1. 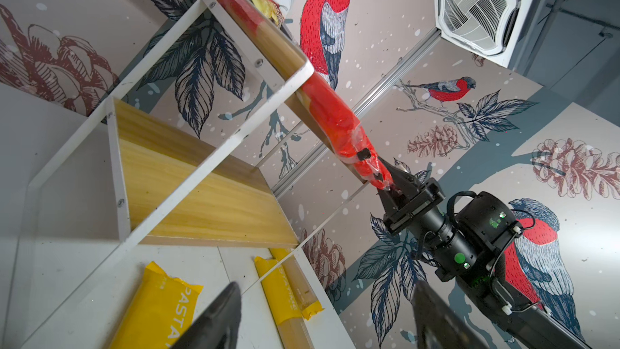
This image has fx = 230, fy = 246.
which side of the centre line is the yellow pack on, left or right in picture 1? Left.
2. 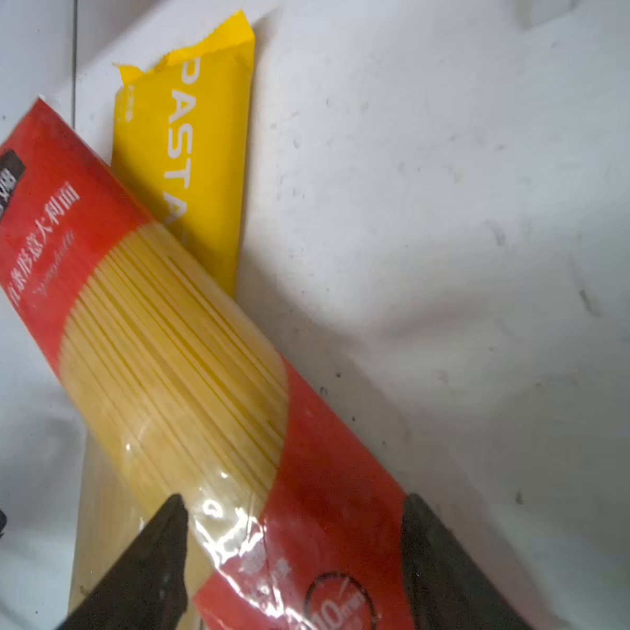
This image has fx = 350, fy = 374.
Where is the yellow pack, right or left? Left.
